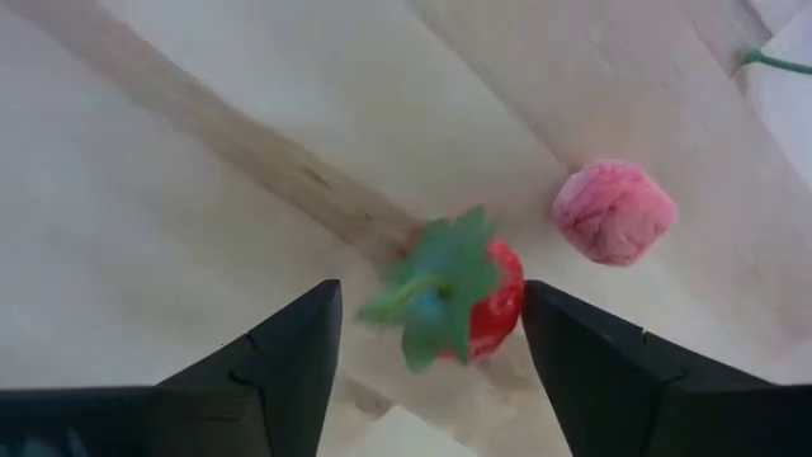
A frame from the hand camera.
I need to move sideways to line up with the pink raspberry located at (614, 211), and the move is 3.9 centimeters to the right.
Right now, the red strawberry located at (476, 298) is 1.2 centimeters from the gripper tips.
